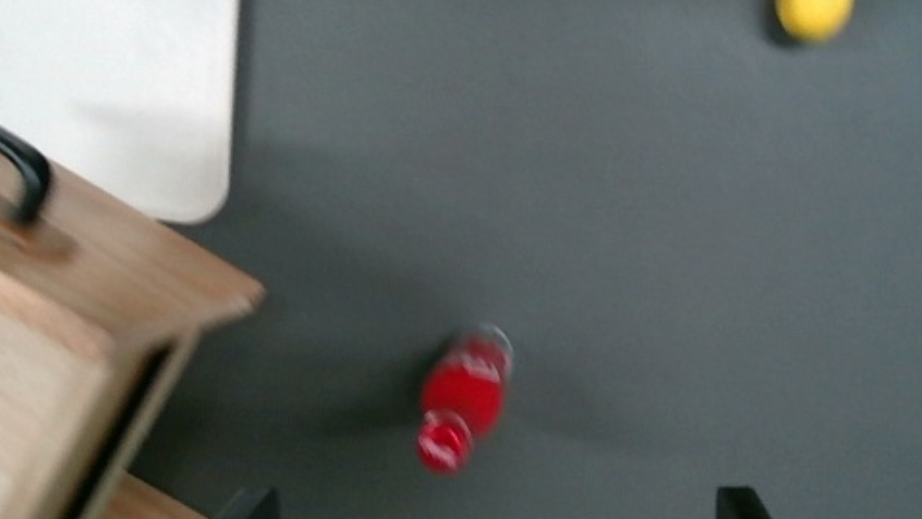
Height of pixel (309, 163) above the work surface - 0mm
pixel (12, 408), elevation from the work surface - 313mm
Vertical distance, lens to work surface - 586mm
